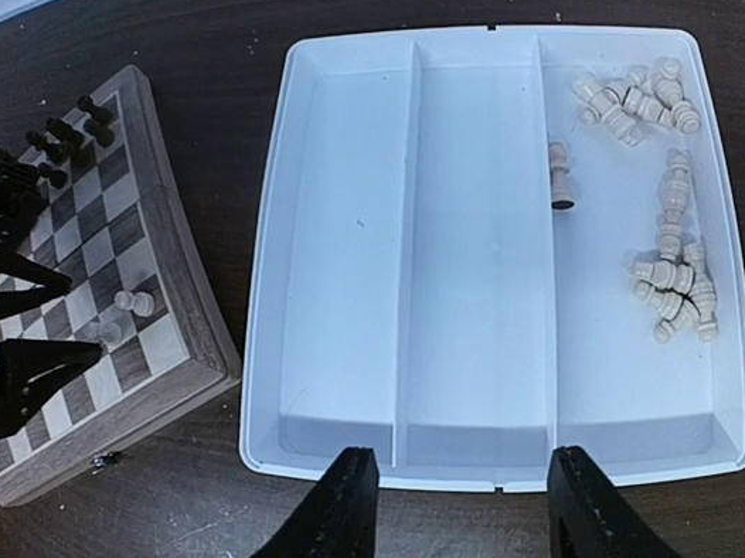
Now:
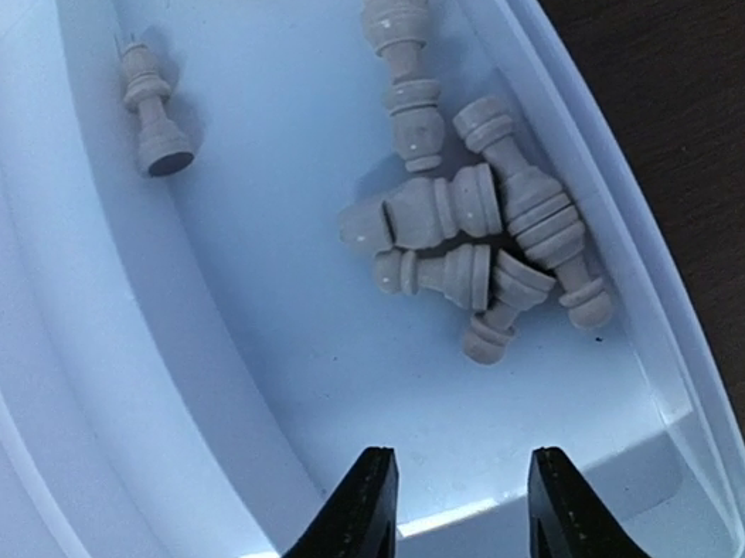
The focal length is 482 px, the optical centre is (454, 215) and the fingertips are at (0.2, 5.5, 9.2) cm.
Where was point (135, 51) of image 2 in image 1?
[560, 145]
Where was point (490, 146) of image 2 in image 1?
[693, 261]
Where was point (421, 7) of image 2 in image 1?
[686, 200]
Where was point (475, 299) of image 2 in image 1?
[670, 314]
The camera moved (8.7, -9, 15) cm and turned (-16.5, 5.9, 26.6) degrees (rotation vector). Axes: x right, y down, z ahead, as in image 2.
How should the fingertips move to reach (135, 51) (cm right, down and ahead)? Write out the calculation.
In image 1: (560, 145)
Lens distortion: too large to triangulate
Estimated depth ≈ 11.5 cm
Right of the camera ≈ -9.4 cm
Down from the camera ≈ -4.8 cm
From the fingertips = (right, down, depth) - fingertips = (-9.4, -4.8, 11.5) - (0.2, 5.5, 9.2) = (-9.6, -10.3, 2.3) cm
Between the fingers? no
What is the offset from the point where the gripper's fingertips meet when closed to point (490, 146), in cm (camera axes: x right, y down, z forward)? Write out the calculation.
In image 1: (693, 261)
Lens distortion: too large to triangulate
Estimated depth ≈ 10.9 cm
Right of the camera = (x - centre x) · depth / focal length = (490 - 454) · 10.9 / 482 = 0.8 cm
Down from the camera = (y - centre y) · depth / focal length = (146 - 215) · 10.9 / 482 = -1.6 cm
From the fingertips = (right, down, depth) - fingertips = (0.8, -1.6, 10.9) - (0.2, 5.5, 9.2) = (0.6, -7.1, 1.7) cm
Between the fingers? no
